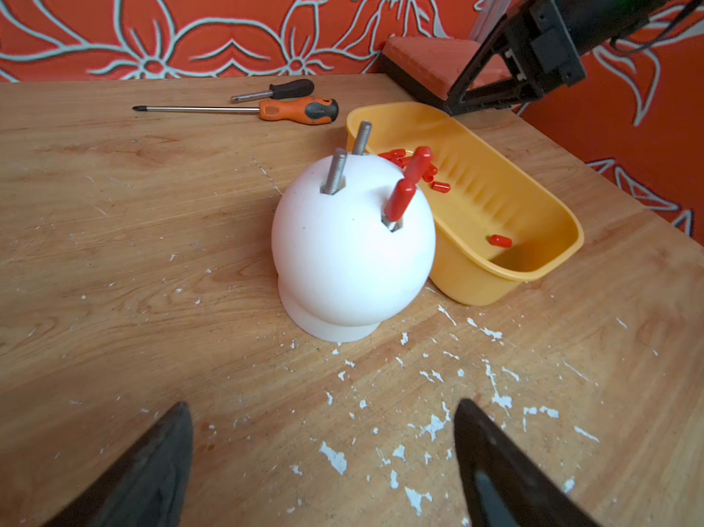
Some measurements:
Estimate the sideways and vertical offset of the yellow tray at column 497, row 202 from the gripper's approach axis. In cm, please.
21 centimeters right, 5 centimeters down.
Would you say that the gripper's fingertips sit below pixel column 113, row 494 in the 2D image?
No.
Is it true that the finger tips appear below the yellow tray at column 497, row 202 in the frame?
Yes.
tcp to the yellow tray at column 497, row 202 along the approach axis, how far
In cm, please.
30 centimeters.
